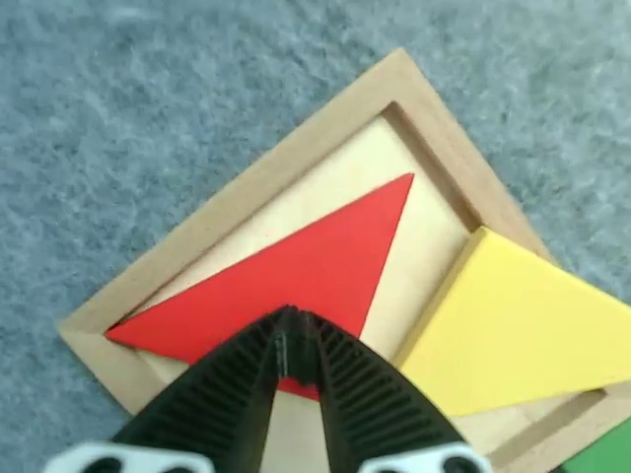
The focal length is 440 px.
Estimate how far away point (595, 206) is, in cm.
12.7
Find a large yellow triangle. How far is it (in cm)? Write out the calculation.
Pixel: (513, 326)
Endpoints: (431, 301), (592, 389)
Span in the image = sqrt((592 - 431)^2 + (389 - 301)^2) = 183 px
Actual span: about 5.1 cm
Distance = focal length * actual span / span in the image = 440 * 5.1 / 183 = 12.3 cm
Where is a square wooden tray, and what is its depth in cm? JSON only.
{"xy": [257, 176], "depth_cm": 11.7}
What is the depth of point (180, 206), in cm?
12.7
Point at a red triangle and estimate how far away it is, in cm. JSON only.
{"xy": [326, 257], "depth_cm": 12.5}
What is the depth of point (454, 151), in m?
0.118
